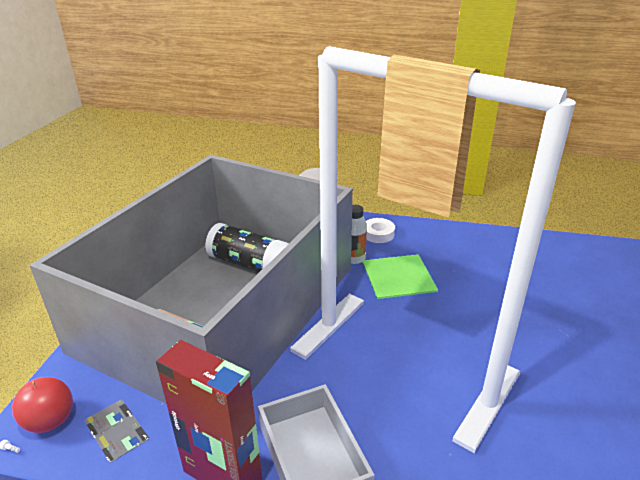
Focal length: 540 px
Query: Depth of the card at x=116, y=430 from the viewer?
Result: 0.71 metres
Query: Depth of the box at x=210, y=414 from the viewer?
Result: 0.55 metres
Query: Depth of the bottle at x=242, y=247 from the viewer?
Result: 0.97 metres
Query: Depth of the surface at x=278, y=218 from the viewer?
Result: 1.01 metres
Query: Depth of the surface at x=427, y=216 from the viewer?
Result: 2.58 metres
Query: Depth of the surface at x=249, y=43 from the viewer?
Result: 3.32 metres
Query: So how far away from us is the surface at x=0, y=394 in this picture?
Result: 1.71 metres
